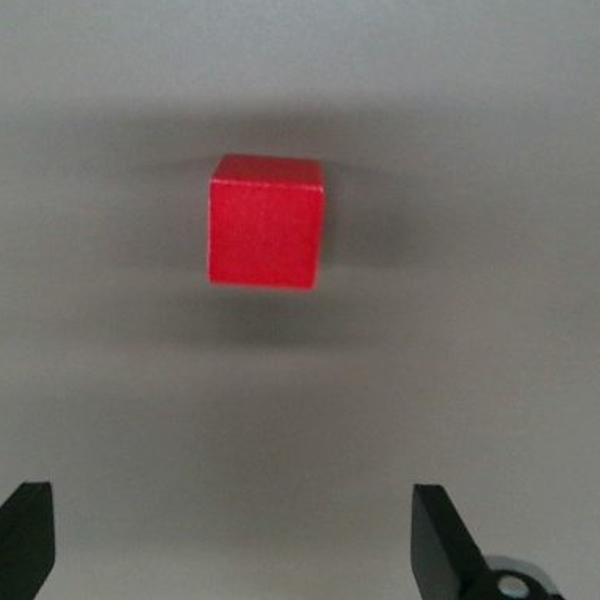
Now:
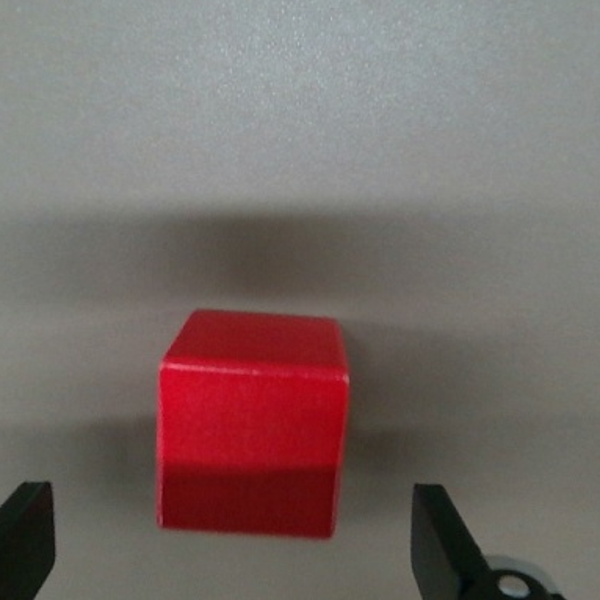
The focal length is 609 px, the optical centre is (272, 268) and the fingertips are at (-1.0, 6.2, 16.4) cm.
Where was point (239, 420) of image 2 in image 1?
[257, 213]
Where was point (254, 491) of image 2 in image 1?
[266, 256]
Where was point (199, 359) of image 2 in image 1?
[232, 177]
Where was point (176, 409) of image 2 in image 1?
[219, 207]
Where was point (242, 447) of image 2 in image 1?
[258, 230]
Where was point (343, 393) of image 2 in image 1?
[320, 198]
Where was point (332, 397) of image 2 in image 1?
[313, 200]
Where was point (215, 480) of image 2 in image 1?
[242, 250]
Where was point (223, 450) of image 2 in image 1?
[247, 232]
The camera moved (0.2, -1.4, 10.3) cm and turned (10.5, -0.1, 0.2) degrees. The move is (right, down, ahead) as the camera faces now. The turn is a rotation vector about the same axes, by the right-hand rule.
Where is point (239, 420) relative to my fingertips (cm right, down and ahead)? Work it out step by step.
In image 1: (257, 213)
Lens distortion: small
With the camera's turn undone = (257, 213) rotated by (-10.5, 0.1, -0.2) degrees = (258, 325)
Disparity in y = 325 - 420 = -95 px
Pixels from centre = 325 - 268 = 57 px
Depth = (focal length · move down - pixels from centre · move ahead) / disparity = (609 · (-1.4) - 57 · 10.3) / (-95) = (-852.6 - 587.1) / (-95) = -1439.7 / (-95) = 15.2 cm
Right of the camera = (x - centre x) · depth / focal length = (239 - 272) · 15.2 / 609 = -0.8 cm
Down from the camera = (y - centre y) · depth / focal length = (420 - 268) · 15.2 / 609 = 3.8 cm
From the fingertips = (right, down, depth) - fingertips = (-0.8, 3.8, 15.2) - (-1.0, 6.2, 16.4) = (0.2, -2.4, -1.2) cm
Would closing now pinch that exact spot? no
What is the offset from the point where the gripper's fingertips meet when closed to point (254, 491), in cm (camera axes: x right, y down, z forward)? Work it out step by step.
In image 1: (266, 256)
Lens distortion: small
With the camera's turn undone = (266, 256) rotated by (-10.5, 0.1, -0.2) degrees = (267, 369)
Disparity in y = 369 - 491 = -122 px
Pixels from centre = 369 - 268 = 101 px
Depth = (focal length · move down - pixels from centre · move ahead) / disparity = (609 · (-1.4) - 101 · 10.3) / (-122) = (-852.6 - 1040.3) / (-122) = -1892.9 / (-122) = 15.5 cm
Right of the camera = (x - centre x) · depth / focal length = (254 - 272) · 15.5 / 609 = -0.5 cm
Down from the camera = (y - centre y) · depth / focal length = (491 - 268) · 15.5 / 609 = 5.7 cm
From the fingertips = (right, down, depth) - fingertips = (-0.5, 5.7, 15.5) - (-1.0, 6.2, 16.4) = (0.5, -0.5, -0.9) cm
Would closing now pinch that exact spot? yes
